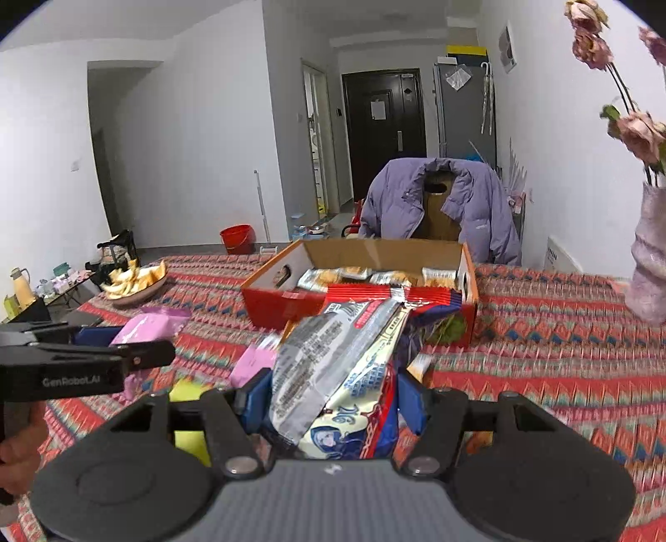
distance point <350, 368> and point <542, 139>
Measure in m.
approximately 1.74 m
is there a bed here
no
